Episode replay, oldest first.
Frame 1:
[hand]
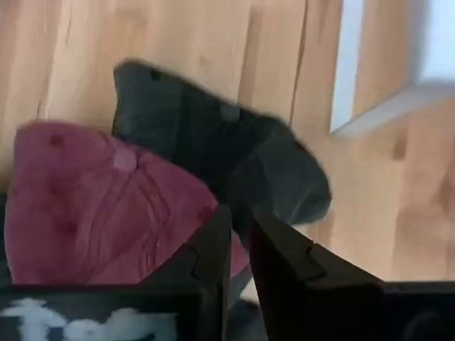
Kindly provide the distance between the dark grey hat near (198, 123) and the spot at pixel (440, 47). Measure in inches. Around 6 in
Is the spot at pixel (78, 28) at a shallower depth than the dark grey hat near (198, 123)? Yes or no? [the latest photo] No
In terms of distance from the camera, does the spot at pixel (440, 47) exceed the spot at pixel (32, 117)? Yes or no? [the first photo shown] No
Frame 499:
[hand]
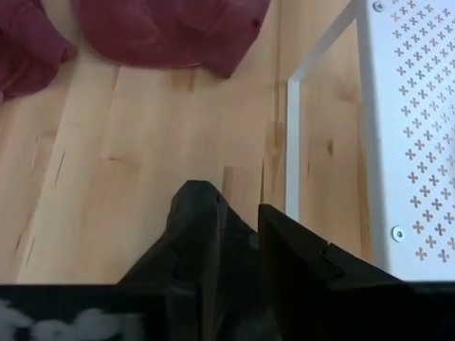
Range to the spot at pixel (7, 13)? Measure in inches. Around 11 in
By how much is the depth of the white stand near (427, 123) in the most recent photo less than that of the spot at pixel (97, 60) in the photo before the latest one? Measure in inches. 2 in
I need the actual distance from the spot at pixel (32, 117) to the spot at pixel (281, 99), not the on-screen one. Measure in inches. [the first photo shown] Around 9 in
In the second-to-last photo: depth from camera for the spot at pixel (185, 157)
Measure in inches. Around 8 in
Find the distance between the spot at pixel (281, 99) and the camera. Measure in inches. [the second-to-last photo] Around 10 in
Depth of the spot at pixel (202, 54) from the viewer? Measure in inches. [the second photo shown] Around 14 in
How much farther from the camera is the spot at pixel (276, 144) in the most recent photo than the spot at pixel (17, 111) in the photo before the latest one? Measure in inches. 3 in
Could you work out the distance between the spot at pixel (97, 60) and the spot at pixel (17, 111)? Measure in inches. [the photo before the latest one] Around 4 in
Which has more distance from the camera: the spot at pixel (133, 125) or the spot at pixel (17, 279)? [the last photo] The spot at pixel (133, 125)
